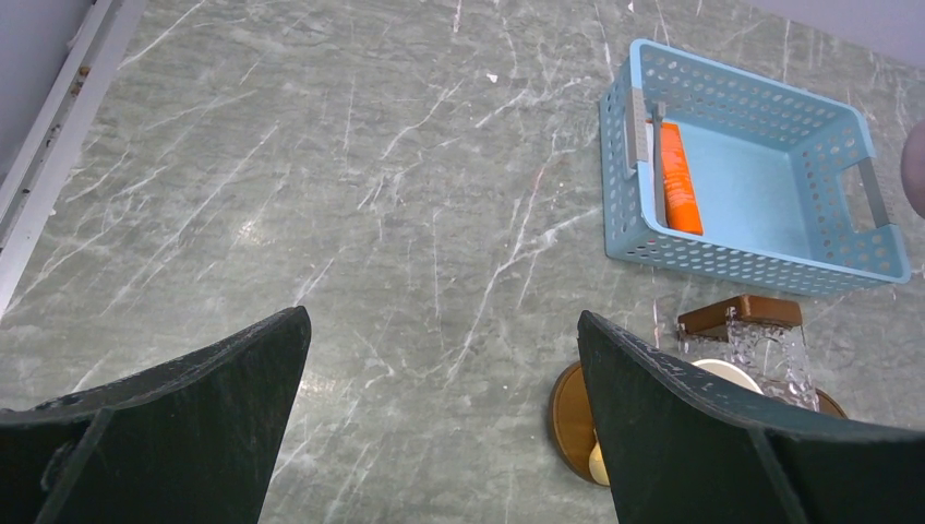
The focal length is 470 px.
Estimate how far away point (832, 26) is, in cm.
70.9
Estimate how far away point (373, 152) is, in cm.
42.6
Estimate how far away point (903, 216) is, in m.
0.614
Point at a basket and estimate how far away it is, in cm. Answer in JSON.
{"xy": [776, 139], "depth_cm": 56.4}
